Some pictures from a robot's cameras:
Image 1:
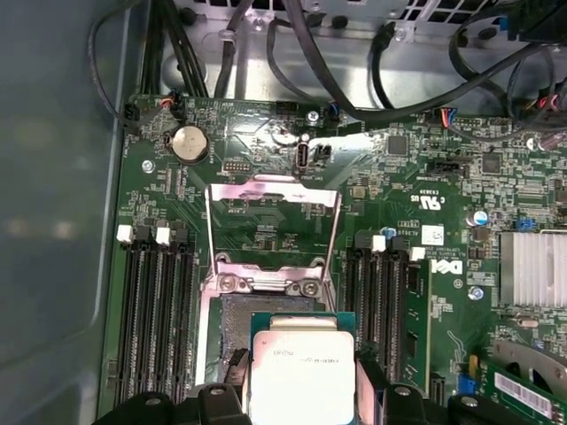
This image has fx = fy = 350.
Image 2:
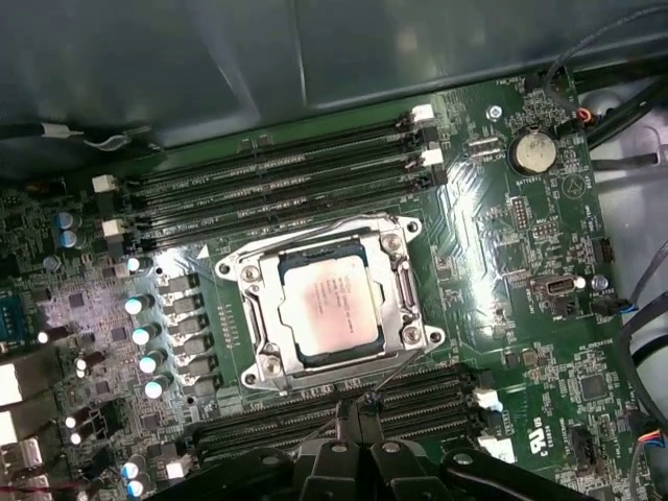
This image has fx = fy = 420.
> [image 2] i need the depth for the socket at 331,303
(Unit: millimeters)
Around 198 millimetres
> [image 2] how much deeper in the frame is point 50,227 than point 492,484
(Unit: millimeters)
Around 104 millimetres
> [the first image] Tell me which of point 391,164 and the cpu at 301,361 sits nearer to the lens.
The cpu at 301,361
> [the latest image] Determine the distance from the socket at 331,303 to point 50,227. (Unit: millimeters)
Around 143 millimetres
